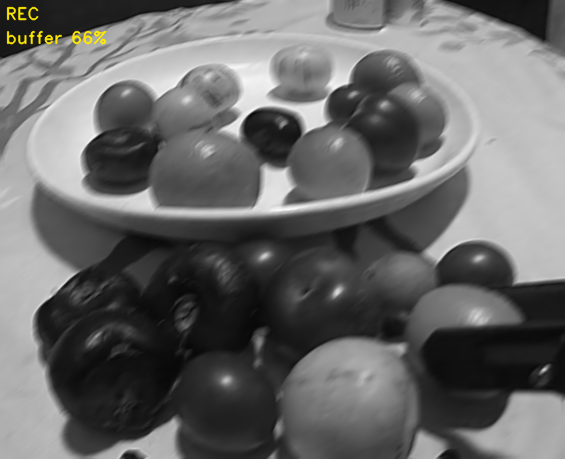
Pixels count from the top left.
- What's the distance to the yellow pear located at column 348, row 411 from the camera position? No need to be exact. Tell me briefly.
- It's about 11 centimeters away.
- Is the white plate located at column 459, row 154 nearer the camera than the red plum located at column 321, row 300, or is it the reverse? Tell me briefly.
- The red plum is nearer the lens.
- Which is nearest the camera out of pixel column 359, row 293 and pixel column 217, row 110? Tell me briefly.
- Pixel column 359, row 293.
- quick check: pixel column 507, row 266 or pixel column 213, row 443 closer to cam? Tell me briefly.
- Should be pixel column 213, row 443.
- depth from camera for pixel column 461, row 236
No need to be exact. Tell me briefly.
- Estimated at 22 centimeters.
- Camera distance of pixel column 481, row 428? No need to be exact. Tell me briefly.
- Somewhere near 14 centimeters.
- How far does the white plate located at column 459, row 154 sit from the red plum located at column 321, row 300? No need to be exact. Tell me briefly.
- Around 12 centimeters, point to point.
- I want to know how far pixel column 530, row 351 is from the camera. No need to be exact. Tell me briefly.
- The camera is 10 centimeters from pixel column 530, row 351.
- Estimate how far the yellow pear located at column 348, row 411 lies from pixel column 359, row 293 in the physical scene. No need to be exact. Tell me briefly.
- Just about 5 centimeters.
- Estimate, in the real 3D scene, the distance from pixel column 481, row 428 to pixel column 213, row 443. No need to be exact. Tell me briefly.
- It's about 9 centimeters.
